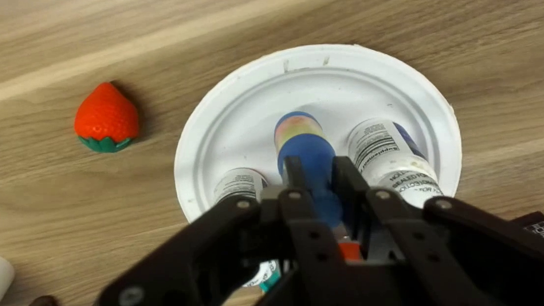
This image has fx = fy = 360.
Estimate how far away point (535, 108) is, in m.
0.268
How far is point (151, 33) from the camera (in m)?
0.253
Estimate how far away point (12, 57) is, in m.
0.264
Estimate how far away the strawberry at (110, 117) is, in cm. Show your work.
Physical size ≈ 4.2 cm
Edge pixels: (84, 144), (128, 100)
Size in the image = √((128 - 84)² + (144 - 100)²) = 62 px
Depth = focal length · physical size / size in the image = 360 · 4.2 / 62 = 24.4 cm
